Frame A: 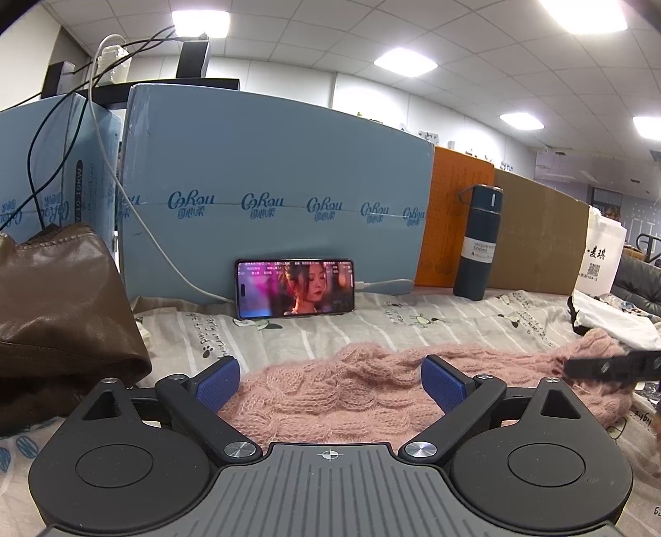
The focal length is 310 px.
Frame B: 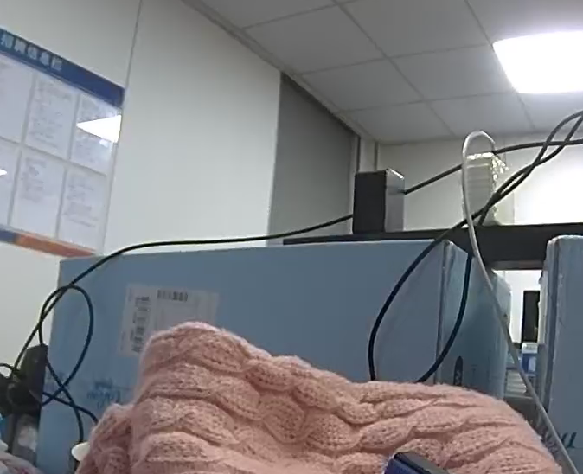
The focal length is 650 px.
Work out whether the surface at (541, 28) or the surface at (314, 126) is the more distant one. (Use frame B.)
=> the surface at (314, 126)
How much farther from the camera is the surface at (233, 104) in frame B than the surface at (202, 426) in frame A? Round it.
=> 326 centimeters
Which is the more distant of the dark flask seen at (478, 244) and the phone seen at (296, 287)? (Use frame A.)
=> the dark flask
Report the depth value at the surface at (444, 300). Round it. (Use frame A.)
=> 50 centimeters
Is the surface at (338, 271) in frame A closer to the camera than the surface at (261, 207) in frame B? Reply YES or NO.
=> YES
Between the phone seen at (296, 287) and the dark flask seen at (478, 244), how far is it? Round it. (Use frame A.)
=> 35 centimeters
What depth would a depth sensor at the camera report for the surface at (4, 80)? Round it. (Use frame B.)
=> 216 centimeters
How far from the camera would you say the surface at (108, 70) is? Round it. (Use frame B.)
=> 260 centimeters
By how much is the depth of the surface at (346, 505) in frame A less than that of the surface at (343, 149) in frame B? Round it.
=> 429 centimeters
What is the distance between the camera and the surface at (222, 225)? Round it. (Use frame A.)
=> 33 centimeters
